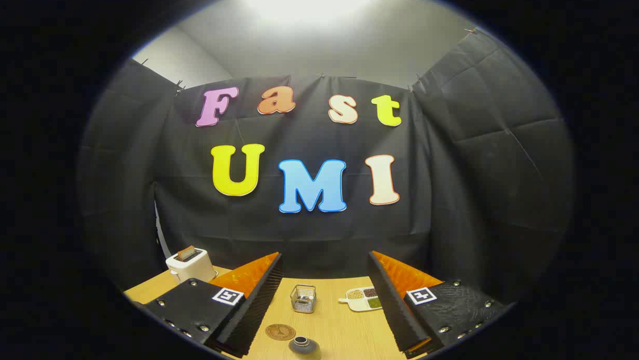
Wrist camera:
[INFO] depth order the spot at (369, 167) vs the spot at (380, 77) - farther: the spot at (380, 77)
[INFO] camera range to the spot at (362, 204): 31.9 inches
[INFO] the spot at (338, 304) range from camera: 17.4 inches
[INFO] farthest of the spot at (399, 69) and the spot at (442, 245): the spot at (399, 69)
[INFO] distance from camera to the spot at (300, 147): 33.2 inches
